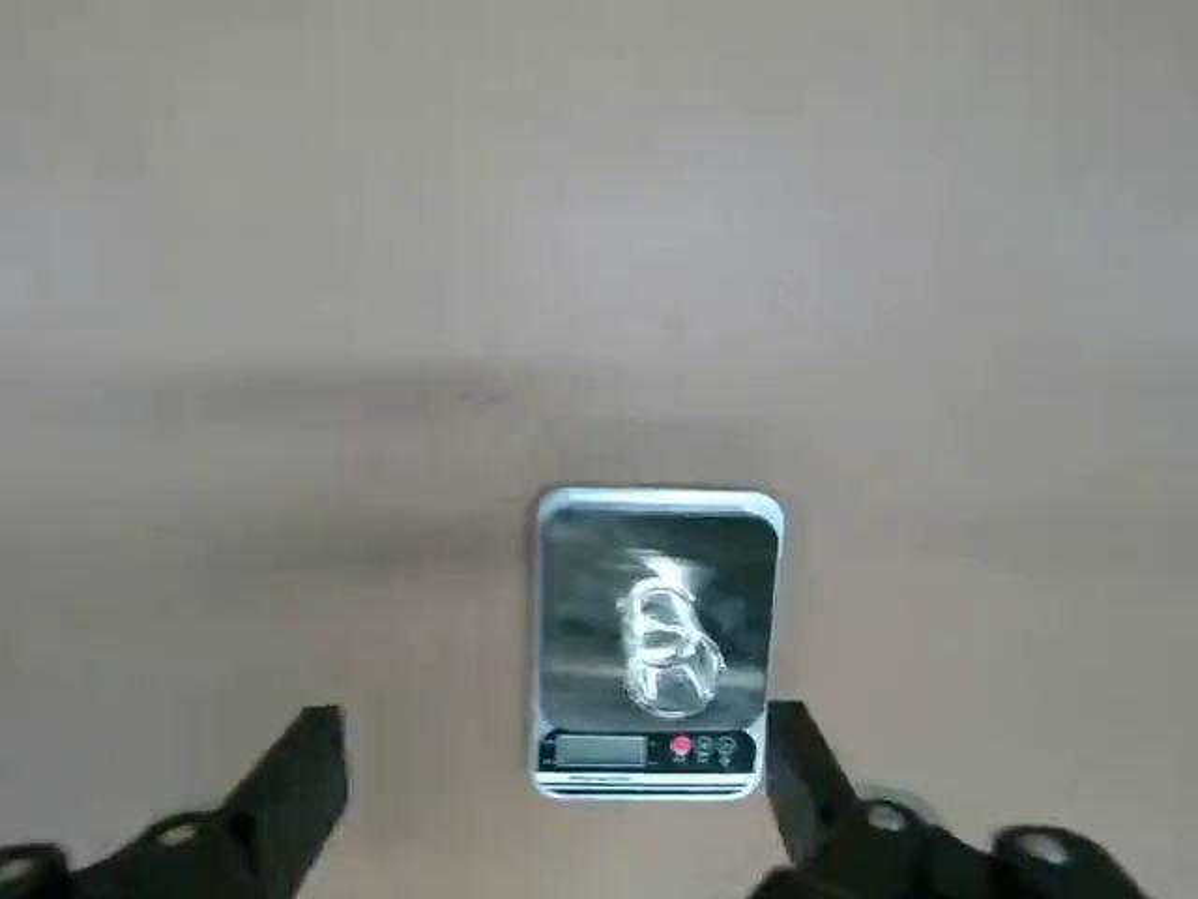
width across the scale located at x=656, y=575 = 14 centimetres
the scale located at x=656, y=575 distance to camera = 42 centimetres
